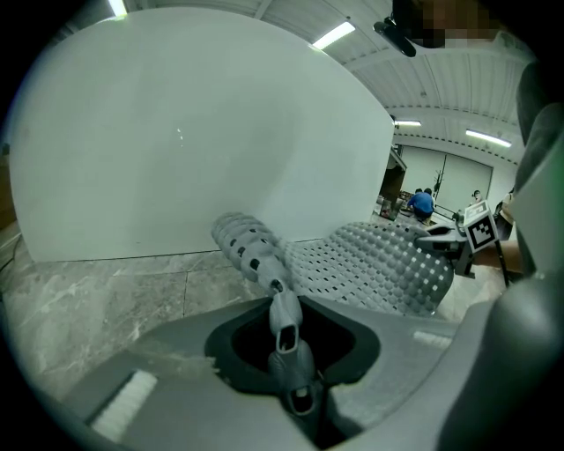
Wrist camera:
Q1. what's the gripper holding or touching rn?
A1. It looks to be gripping a grey, perforated sheet of flexible material.

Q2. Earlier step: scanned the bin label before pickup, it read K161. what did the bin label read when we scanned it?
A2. K161

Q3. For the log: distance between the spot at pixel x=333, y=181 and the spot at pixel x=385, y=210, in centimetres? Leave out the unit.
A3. 128.5

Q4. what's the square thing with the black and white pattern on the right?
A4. A fiducial marker tag

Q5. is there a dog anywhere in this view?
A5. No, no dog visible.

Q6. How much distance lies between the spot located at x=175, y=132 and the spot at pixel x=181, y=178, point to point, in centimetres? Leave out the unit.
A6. 8.0

